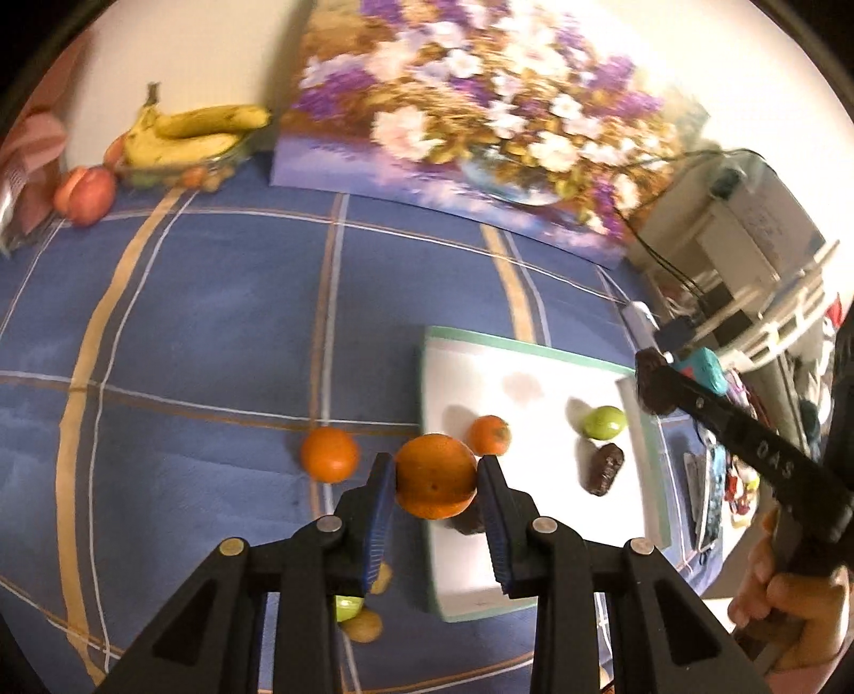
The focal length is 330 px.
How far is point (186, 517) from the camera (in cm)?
15.8
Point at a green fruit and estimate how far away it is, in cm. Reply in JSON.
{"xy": [347, 607], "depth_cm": 15.1}
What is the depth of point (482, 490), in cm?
10.2
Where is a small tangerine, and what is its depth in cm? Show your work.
Pixel: (490, 435)
Edges: (466, 435), (511, 435)
Size in the image = 511 - 466 = 45 px
True size ≈ 3.5 cm
Depth = focal length · true size / size in the image = 330 · 3.5 / 45 = 25.7 cm
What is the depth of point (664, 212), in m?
0.479
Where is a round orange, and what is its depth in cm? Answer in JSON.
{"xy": [435, 483], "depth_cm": 11.0}
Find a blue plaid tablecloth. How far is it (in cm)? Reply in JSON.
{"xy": [213, 321], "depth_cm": 22.5}
